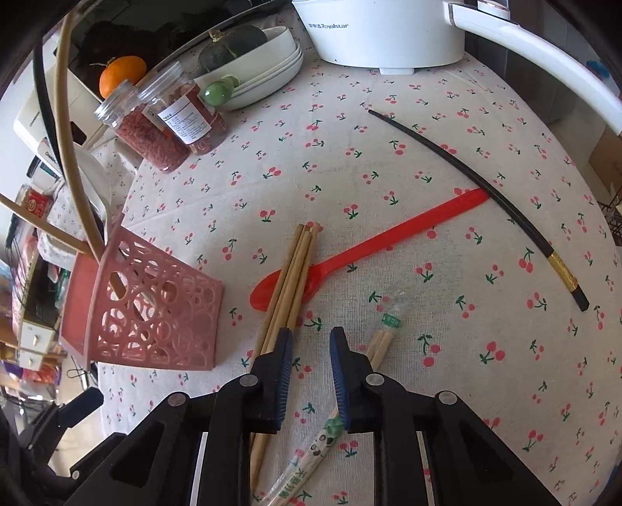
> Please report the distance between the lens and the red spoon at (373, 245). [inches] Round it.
Roughly 6 inches from the viewpoint.
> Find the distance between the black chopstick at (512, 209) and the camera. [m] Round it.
Around 0.12 meters.
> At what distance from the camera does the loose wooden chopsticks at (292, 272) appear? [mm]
Approximately 145 millimeters.
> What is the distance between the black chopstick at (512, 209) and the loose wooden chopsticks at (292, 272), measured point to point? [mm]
~157 millimeters
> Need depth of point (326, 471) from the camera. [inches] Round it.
Roughly 4 inches from the viewpoint.
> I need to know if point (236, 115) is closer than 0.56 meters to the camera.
yes
